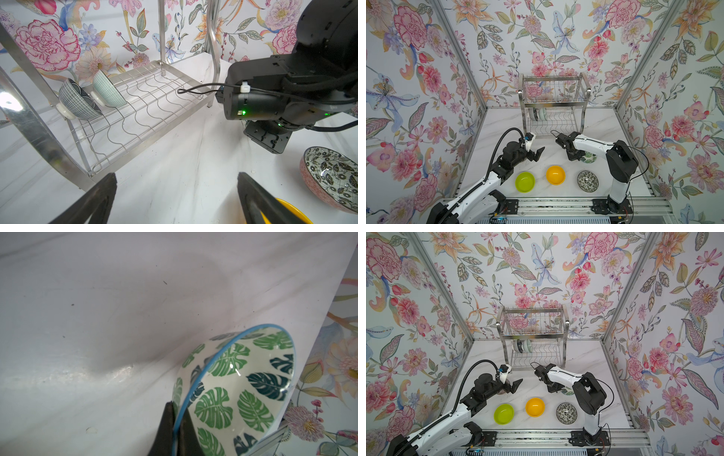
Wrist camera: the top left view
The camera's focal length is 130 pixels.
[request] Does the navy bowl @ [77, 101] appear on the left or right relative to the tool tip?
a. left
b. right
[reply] a
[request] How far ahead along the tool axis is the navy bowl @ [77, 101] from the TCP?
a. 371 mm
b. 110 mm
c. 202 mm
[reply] c
